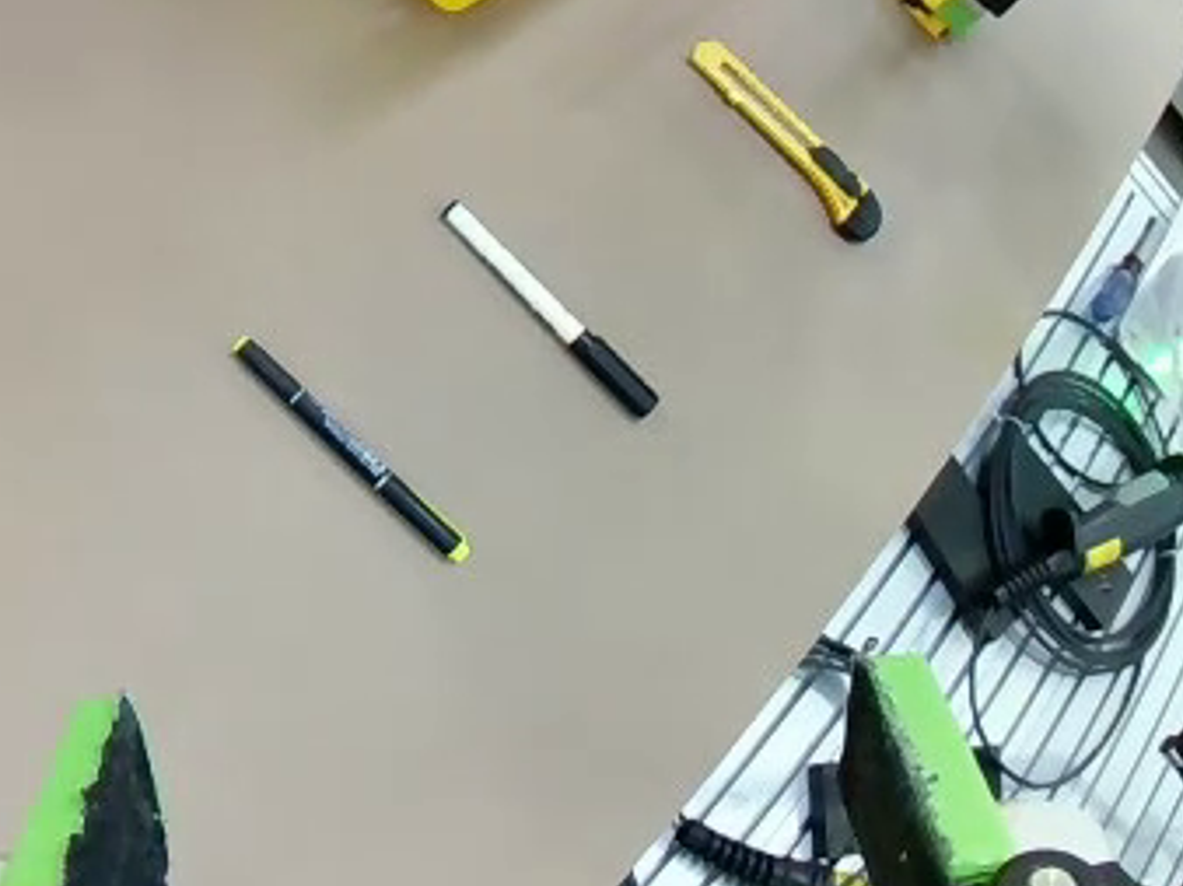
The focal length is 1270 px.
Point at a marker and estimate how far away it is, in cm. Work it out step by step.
Pixel: (596, 355)
Edges: (447, 207), (650, 410)
Apparent size = √((650 - 447)² + (410 - 207)²) = 287 px
True size ≈ 13.7 cm
Distance = focal length · true size / apparent size = 1270 · 13.7 / 287 = 60.6 cm
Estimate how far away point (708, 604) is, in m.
0.572
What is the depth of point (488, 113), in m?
0.638
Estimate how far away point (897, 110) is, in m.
0.744
